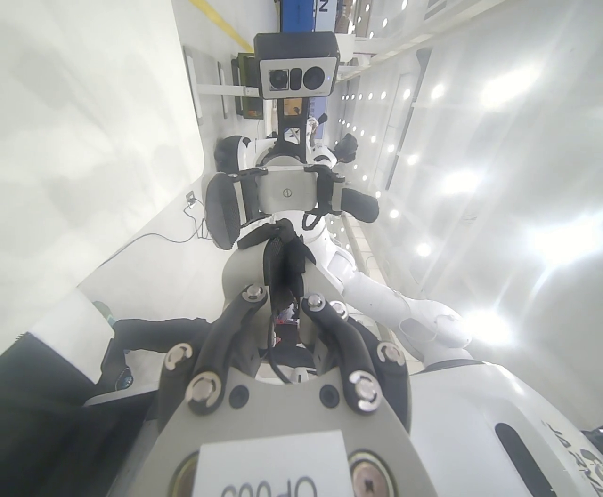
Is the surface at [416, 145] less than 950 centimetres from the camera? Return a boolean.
true
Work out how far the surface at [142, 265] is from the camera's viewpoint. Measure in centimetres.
The surface at [142, 265] is at a depth of 122 centimetres.
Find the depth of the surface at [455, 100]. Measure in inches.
From the viewpoint of this photo, the surface at [455, 100] is 164 inches away.
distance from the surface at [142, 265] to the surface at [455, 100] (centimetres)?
The 3D distance between the surface at [142, 265] and the surface at [455, 100] comes to 590 centimetres.
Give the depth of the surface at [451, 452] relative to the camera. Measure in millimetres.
The surface at [451, 452] sits 266 millimetres from the camera.
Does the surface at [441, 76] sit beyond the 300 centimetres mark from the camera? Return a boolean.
true
